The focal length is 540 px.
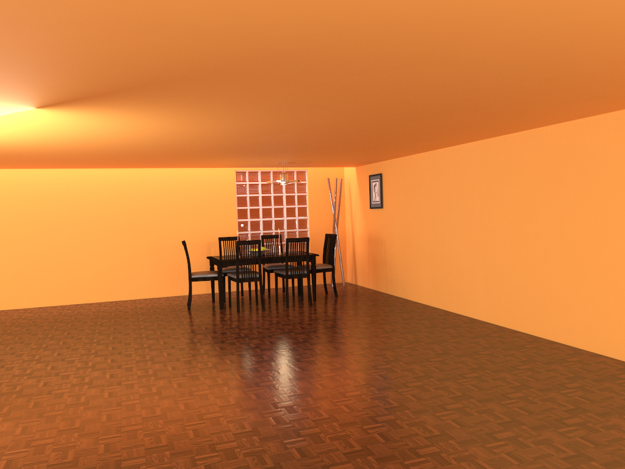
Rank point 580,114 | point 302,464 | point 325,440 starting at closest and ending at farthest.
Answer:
point 302,464
point 325,440
point 580,114

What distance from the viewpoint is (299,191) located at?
26.2 ft

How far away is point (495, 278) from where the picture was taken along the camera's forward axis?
4.98 meters

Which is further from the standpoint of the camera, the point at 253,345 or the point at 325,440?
the point at 253,345

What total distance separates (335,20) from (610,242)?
2957mm

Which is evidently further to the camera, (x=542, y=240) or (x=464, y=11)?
(x=542, y=240)

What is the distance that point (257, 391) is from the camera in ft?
11.0

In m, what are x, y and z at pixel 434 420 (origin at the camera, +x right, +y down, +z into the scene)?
(0.63, 0.96, 2.80)

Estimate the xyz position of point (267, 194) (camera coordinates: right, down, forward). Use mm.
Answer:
(-649, -578, 7831)

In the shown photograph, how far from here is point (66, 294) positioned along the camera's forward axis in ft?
22.9

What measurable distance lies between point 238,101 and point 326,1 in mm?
1433

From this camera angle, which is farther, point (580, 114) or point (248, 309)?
point (248, 309)

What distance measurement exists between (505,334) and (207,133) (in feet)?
9.74

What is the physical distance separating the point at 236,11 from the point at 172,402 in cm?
236

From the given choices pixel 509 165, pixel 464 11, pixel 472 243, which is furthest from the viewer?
pixel 472 243

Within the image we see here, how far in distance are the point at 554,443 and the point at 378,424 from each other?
0.83 metres

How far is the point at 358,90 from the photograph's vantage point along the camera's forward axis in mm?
2791

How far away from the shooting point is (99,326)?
5.52 metres

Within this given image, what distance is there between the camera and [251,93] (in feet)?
9.07

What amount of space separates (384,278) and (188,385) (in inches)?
158

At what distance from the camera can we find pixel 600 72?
257 centimetres

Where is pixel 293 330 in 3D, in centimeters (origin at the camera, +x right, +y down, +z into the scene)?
(-18, 89, 505)

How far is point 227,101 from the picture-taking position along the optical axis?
2956 mm
